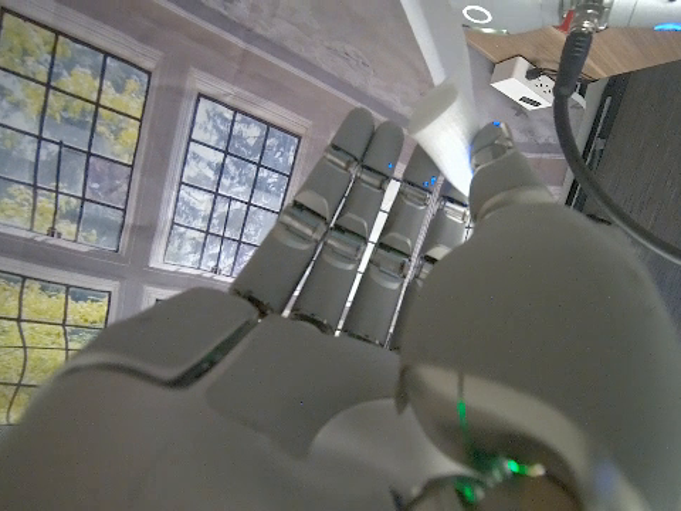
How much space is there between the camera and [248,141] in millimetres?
575

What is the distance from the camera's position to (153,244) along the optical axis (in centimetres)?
58.0

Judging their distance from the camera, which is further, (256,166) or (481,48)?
(481,48)

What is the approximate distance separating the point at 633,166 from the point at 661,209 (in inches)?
10.24

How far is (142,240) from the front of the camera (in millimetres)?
575

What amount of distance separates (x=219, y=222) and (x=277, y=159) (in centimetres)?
14.6

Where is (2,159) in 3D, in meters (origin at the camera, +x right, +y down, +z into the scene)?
(-0.466, -0.122, 0.505)

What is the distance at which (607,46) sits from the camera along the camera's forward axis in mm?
525

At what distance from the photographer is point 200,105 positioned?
1.792ft

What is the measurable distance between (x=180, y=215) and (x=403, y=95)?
1.546ft

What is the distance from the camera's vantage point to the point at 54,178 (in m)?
0.53

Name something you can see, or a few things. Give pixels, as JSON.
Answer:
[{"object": "bandage", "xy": [443, 121]}]

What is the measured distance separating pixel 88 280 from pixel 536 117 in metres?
1.00

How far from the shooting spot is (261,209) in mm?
606

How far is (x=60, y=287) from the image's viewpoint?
0.57 metres

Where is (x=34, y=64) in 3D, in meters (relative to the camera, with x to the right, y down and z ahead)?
(-0.410, -0.238, 0.491)

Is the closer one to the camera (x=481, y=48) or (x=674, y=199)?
(x=481, y=48)

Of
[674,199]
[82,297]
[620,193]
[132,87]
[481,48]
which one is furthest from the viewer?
[620,193]
